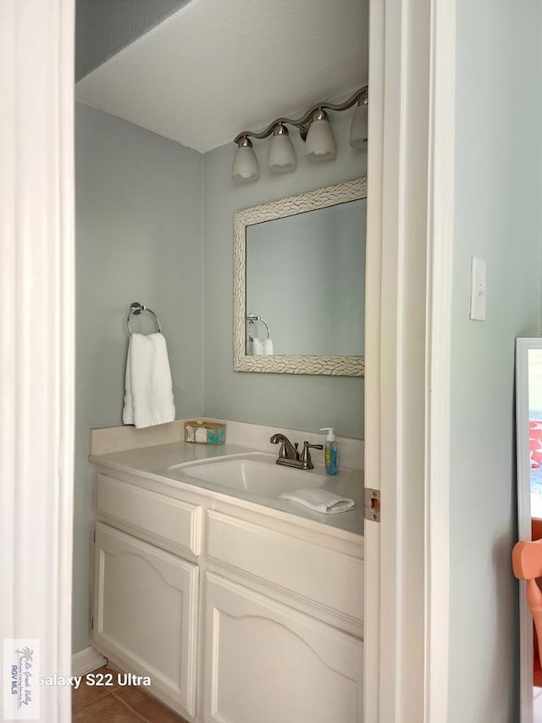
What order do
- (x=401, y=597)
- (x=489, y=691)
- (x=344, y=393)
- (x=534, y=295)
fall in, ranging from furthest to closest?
(x=344, y=393) > (x=534, y=295) > (x=489, y=691) > (x=401, y=597)

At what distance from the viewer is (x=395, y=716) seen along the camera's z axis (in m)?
0.90

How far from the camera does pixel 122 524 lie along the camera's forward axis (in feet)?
5.75

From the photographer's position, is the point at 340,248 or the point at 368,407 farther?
the point at 340,248

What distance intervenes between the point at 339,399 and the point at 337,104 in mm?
1083

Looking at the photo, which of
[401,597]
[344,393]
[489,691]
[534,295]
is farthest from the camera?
[344,393]

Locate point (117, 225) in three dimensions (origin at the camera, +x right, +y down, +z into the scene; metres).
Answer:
(-0.62, -0.55, 1.98)

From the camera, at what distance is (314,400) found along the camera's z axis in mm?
1871

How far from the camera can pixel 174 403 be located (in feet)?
7.17

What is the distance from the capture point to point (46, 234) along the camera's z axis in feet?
1.54

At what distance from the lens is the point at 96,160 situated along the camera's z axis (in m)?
1.92

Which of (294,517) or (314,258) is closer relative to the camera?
(294,517)

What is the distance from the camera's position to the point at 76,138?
71.7 inches

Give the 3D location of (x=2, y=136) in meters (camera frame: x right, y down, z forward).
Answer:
(-0.24, -0.20, 0.44)

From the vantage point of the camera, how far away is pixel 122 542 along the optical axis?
1.74m

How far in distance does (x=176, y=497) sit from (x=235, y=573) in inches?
12.3

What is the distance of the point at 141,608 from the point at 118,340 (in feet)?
3.29

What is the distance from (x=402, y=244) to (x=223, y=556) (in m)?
1.00

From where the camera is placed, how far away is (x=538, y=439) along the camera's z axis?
116cm

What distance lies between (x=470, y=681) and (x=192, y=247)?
1.90 meters

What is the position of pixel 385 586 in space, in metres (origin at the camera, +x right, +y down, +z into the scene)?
(0.22, 0.42, 0.93)

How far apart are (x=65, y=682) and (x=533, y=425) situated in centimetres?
108

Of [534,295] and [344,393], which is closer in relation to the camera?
[534,295]
